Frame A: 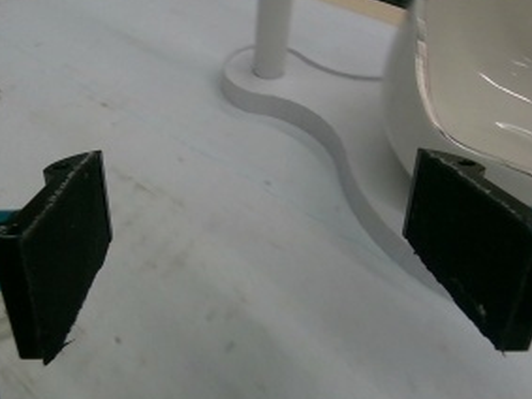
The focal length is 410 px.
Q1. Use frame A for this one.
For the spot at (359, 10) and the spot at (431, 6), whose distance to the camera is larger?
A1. the spot at (359, 10)

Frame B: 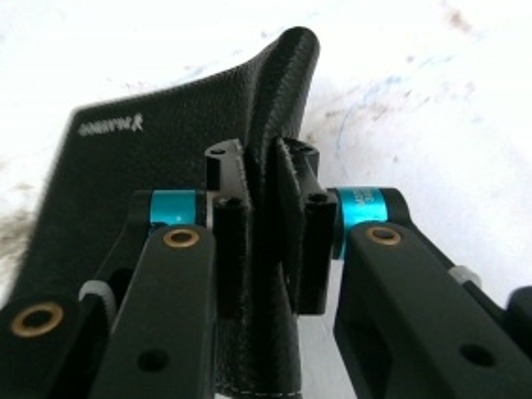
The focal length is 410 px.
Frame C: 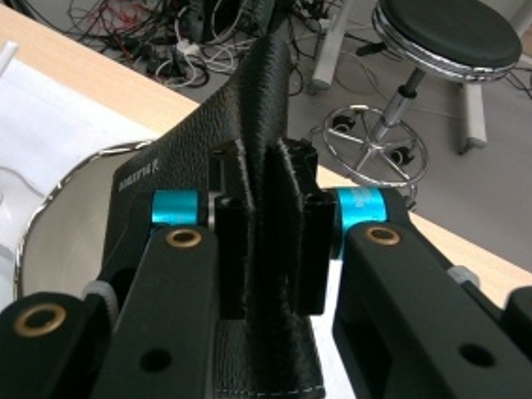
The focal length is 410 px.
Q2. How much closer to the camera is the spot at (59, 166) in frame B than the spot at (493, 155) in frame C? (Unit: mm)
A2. 1312 mm

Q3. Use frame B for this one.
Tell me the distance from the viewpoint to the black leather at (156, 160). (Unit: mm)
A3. 140 mm

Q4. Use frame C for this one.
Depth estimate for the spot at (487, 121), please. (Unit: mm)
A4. 1585 mm

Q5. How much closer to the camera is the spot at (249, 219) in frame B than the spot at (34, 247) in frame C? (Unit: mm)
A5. 82 mm

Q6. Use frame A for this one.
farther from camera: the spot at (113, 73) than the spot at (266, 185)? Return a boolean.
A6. true

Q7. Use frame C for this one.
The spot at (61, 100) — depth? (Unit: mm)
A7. 332 mm

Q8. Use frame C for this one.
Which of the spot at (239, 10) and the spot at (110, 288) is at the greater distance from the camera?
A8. the spot at (239, 10)

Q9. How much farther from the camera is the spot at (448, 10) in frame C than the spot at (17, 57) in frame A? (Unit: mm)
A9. 626 mm

